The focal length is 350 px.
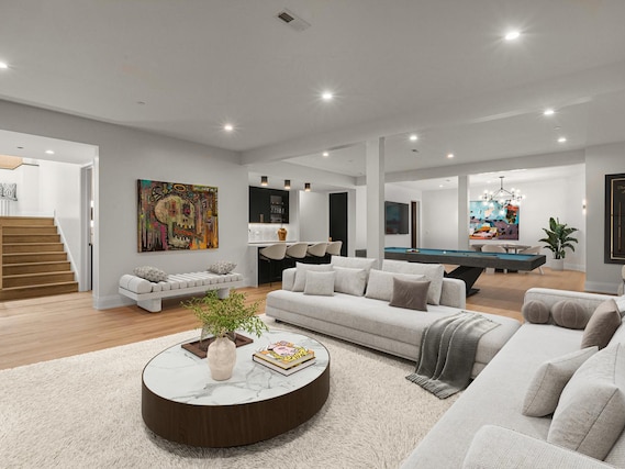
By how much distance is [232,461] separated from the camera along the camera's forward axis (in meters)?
1.88

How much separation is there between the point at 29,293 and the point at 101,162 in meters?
2.84

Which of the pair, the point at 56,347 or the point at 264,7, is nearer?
the point at 264,7

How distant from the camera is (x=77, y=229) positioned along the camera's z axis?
270 inches

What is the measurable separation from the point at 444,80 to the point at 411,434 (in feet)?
10.9

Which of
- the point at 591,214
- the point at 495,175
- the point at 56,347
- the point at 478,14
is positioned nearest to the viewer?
the point at 478,14

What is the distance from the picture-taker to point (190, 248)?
20.4 ft

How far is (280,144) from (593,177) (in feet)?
19.0

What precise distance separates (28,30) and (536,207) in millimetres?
12097

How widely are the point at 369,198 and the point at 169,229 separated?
341 centimetres

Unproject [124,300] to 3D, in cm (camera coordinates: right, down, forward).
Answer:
(-293, 103, 547)

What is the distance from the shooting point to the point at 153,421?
204cm

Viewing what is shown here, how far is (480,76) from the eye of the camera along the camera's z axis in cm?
353

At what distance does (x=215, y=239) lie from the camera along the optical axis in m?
6.58

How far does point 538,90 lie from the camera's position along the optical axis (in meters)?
3.66

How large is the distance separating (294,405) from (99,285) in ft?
14.4

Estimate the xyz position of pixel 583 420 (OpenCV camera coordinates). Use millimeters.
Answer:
(896, 613, 1138)

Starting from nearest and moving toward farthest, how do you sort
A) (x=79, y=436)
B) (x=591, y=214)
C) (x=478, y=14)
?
(x=79, y=436) → (x=478, y=14) → (x=591, y=214)

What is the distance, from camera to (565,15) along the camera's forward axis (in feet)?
8.30

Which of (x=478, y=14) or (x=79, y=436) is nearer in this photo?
(x=79, y=436)

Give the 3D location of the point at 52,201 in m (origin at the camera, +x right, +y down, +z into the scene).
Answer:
(-5.93, -0.75, 7.99)

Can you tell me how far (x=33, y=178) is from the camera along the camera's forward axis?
896 cm

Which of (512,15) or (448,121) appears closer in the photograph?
(512,15)
